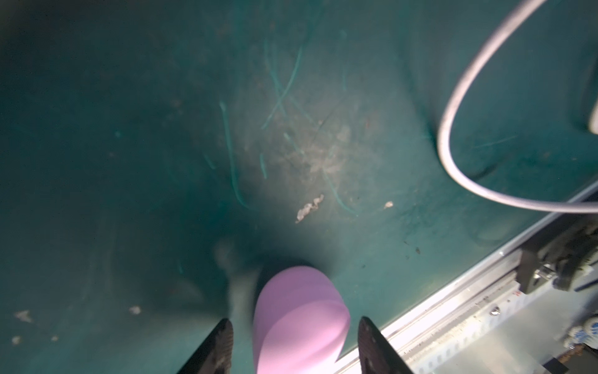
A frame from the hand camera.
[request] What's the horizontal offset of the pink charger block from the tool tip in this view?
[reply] 0.3 centimeters right
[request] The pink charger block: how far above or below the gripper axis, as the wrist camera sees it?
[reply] 1.4 centimeters up
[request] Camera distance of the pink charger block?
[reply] 8.2 centimeters
